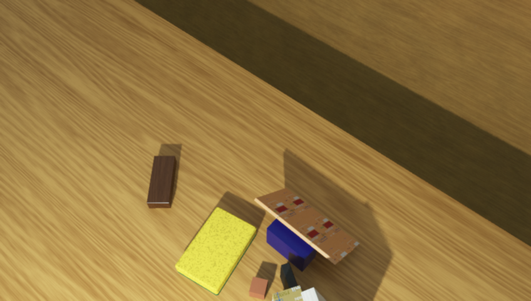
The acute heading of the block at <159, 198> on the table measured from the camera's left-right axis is 90 deg.
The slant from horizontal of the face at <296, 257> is 89 deg.
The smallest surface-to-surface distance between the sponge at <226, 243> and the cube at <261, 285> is 3.3 centimetres.
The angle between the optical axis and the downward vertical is 34 deg.
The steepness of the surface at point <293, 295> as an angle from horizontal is 0 deg.
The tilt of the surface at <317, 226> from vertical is 47 deg.
